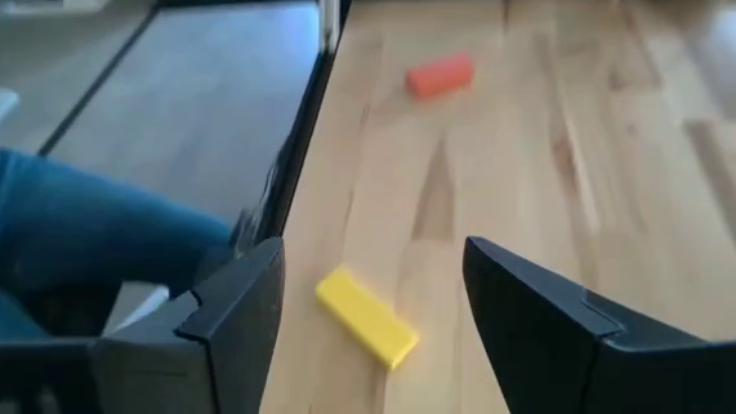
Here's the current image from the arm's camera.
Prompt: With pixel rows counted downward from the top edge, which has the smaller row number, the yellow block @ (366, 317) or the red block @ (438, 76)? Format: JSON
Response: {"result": "the red block"}

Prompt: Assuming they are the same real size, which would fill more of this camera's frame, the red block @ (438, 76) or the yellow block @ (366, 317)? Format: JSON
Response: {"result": "the yellow block"}

